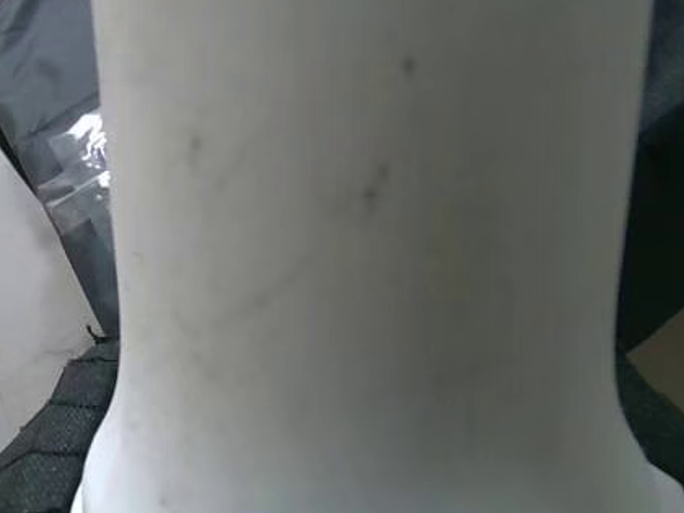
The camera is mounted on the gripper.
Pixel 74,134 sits 36 cm from the camera.
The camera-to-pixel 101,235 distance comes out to 28 cm.
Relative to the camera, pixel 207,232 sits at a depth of 5 cm.
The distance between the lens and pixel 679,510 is 7 cm.
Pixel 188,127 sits 5 cm from the camera.
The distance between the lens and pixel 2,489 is 6 cm.
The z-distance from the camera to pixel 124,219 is 6 cm.
